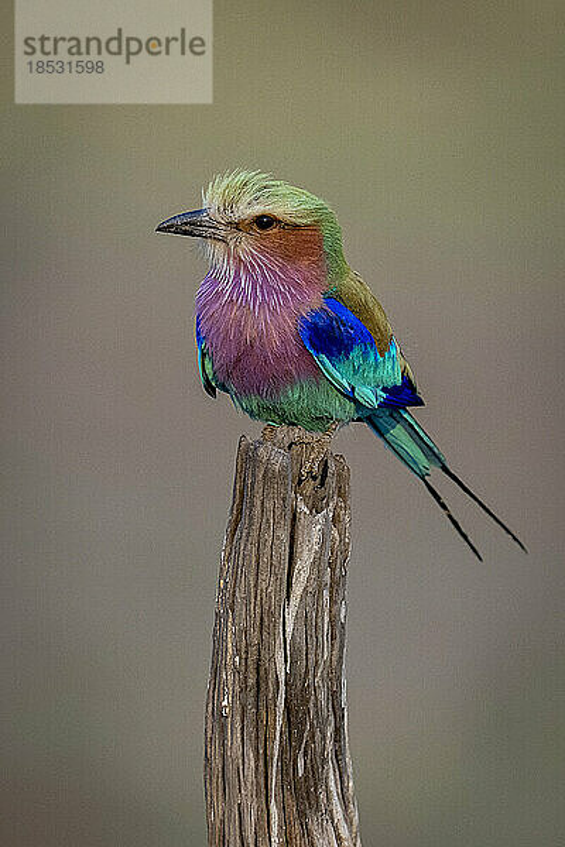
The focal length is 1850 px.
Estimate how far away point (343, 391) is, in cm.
111.2
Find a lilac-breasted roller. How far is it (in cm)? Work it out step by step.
Pixel: (301, 322)
Edge pixels: (205, 192), (479, 556)
Apparent span = sqrt((479 - 205)**2 + (556 - 192)**2) = 456 px
Real span ~ 27.0 cm
Distance from the camera = focal length * real span / apparent span = 1850 * 27.0 / 456 = 109.5 cm
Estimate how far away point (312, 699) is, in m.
1.026
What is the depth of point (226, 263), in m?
1.091
